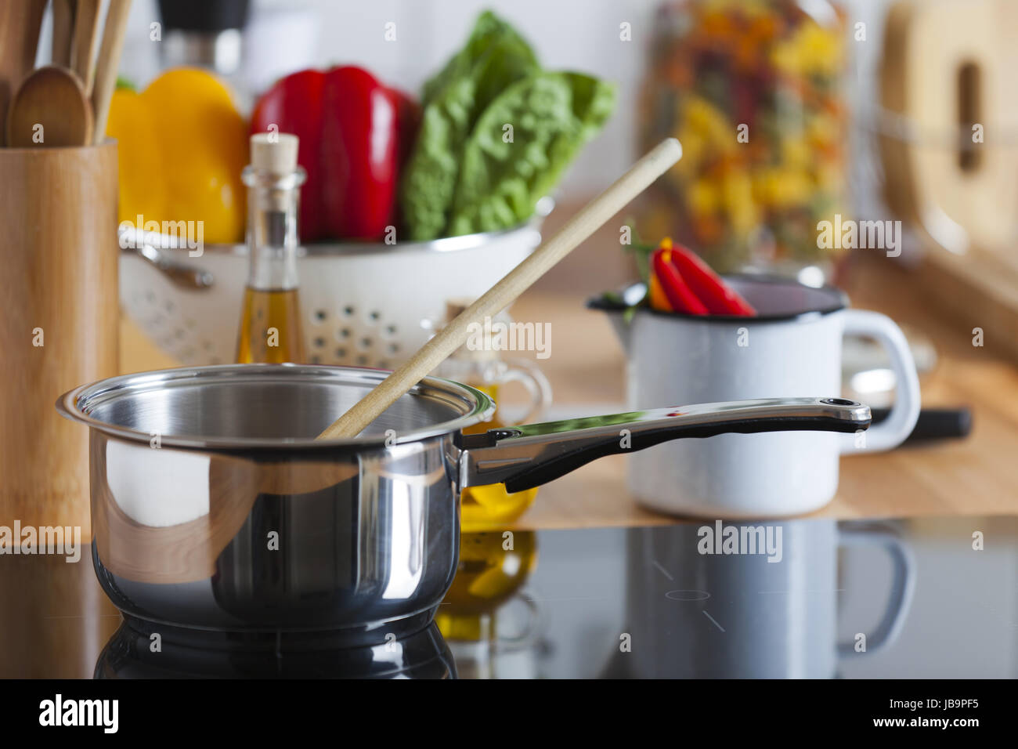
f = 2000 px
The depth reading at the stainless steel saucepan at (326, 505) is 32 in.
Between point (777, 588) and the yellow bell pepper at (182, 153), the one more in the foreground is point (777, 588).
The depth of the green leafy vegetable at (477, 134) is 43 in.
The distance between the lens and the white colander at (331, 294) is 42 in.
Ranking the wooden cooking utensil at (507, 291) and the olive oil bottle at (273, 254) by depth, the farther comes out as the olive oil bottle.
